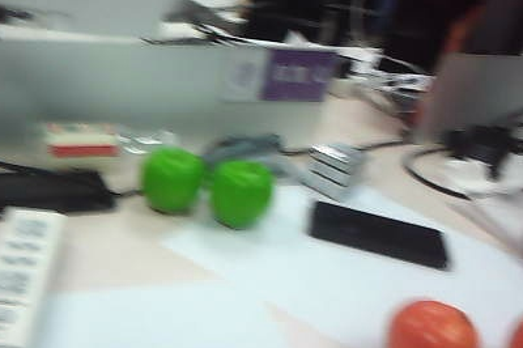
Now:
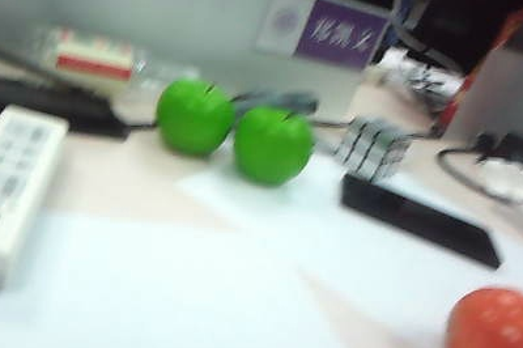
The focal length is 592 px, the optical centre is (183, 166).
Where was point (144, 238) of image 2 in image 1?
[134, 301]
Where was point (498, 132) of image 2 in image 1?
[467, 126]
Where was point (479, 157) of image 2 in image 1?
[446, 155]
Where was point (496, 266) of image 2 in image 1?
[443, 268]
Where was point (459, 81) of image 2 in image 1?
[429, 79]
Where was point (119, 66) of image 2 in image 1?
[104, 144]
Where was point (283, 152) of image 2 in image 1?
[250, 199]
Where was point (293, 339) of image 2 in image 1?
out of view
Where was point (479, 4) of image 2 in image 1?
[432, 9]
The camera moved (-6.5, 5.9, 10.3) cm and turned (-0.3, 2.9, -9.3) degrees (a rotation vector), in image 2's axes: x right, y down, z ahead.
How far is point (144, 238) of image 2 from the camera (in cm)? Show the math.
Same point in image 1: (134, 301)
Lens distortion: small
Corrected for the turn = (134, 301) rotated by (0.3, -2.9, 9.3) degrees = (83, 286)
Parallax in x = 83 - 144 = -61 px
Pixels from centre = 83 - 183 = -100 px
Depth = (focal length × move right - pixels from centre × move ahead) / parallax = (592 × (-6.5) - (-100) × 10.3) / (-61) = (-3848 - (-1030)) / (-61) = -2818 / (-61) = 46.2 cm
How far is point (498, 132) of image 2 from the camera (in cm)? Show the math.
Same point in image 1: (467, 126)
Lens distortion: small
Corrected for the turn = (467, 126) rotated by (0.3, -2.9, 9.3) degrees = (434, 167)
Parallax in x = 434 - 498 = -64 px
Pixels from centre = 434 - 183 = 251 px
Depth = (focal length × move right - pixels from centre × move ahead) / parallax = (592 × (-6.5) - 251 × 10.3) / (-64) = (-3848 - 2585.3) / (-64) = -6433.3 / (-64) = 100.5 cm
